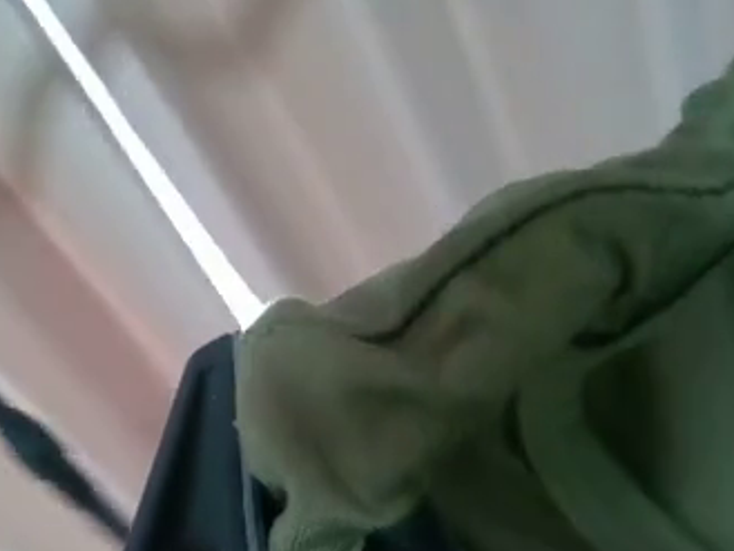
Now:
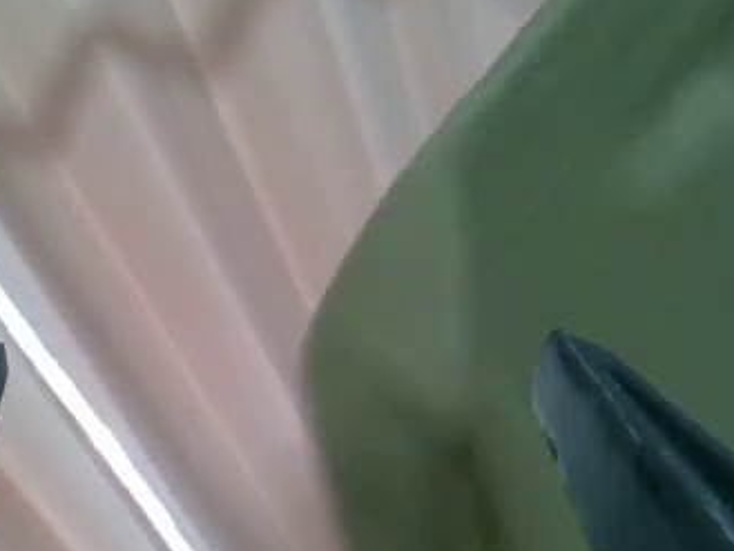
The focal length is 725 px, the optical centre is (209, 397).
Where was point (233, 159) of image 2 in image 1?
[464, 64]
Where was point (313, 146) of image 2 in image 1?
[568, 42]
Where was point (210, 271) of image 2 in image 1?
[428, 201]
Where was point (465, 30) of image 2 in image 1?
out of view
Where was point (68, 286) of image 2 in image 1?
[265, 221]
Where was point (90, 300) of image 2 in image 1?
[288, 234]
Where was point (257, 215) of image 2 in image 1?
[488, 131]
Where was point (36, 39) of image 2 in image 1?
out of view
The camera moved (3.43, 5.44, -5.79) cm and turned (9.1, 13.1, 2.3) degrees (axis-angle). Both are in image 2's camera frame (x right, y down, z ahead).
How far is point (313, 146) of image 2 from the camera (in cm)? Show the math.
Match in image 1: (568, 42)
Lens distortion: too large to triangulate
Depth ≈ 71.8 cm
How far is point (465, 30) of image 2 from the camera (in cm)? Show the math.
Match in image 1: out of view, so can't triangulate
Depth ≈ 70.2 cm
